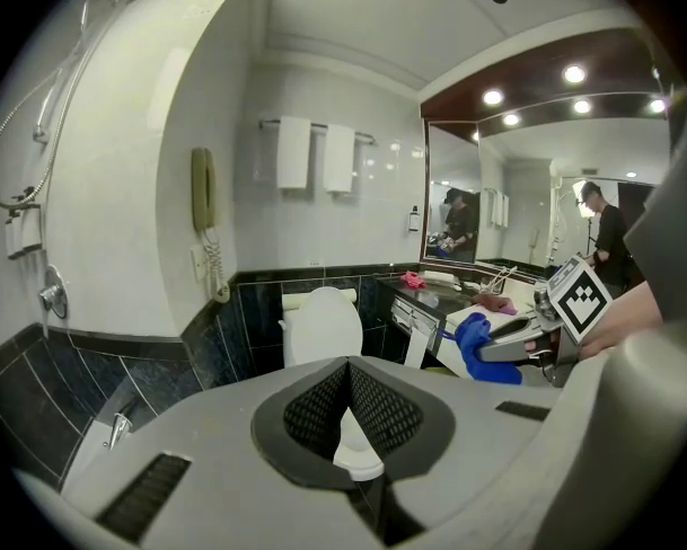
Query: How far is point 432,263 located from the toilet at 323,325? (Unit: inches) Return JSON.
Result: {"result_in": 34.2}
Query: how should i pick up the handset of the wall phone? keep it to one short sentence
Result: grip it around the middle and lift it gently off its cradle, minding the coiled cord.
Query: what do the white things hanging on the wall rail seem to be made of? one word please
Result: fabric
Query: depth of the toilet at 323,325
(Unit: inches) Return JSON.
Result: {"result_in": 30.4}
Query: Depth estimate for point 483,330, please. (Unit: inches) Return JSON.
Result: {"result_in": 7.7}
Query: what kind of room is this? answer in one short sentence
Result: it's a bathroom with light walls and dark tiles lower down.
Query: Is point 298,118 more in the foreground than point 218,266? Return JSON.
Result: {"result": false}
